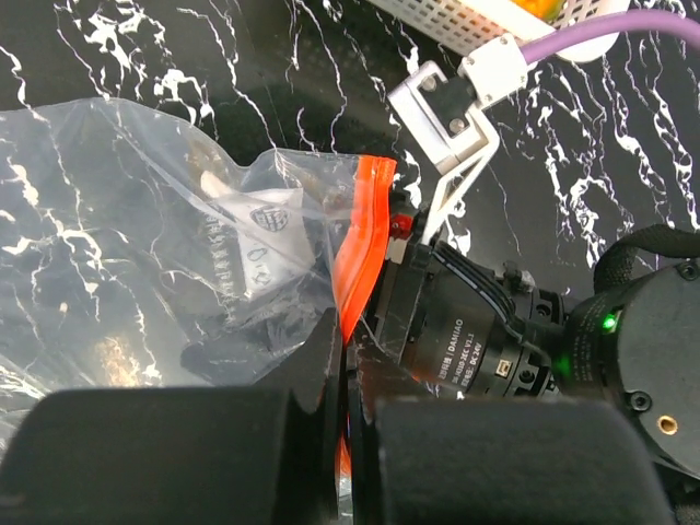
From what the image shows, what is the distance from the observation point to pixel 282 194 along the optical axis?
0.30 m

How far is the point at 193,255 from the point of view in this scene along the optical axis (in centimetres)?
30.6

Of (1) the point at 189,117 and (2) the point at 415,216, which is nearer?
(2) the point at 415,216

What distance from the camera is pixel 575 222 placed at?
1.326 feet

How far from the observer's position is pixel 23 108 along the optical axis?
10.90 inches

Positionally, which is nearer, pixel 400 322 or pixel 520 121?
pixel 400 322

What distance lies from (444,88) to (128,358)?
26.5cm

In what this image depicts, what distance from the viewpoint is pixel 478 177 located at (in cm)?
37.4

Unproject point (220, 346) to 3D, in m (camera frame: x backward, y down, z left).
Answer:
(-0.309, 0.058, 0.095)

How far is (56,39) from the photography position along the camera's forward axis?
11.13 inches

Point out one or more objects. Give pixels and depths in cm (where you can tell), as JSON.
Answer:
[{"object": "white paper card", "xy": [257, 235], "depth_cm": 30.1}, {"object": "zipper", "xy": [352, 273]}, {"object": "purple cable", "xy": [614, 24]}]

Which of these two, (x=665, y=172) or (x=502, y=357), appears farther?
(x=665, y=172)

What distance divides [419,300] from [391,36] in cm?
27.0

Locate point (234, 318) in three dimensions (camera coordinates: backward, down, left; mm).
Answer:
(-310, 38, 85)

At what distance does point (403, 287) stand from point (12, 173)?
27.2 cm

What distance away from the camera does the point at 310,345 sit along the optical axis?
0.11 metres

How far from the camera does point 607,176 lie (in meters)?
0.42

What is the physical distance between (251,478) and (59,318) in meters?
0.31
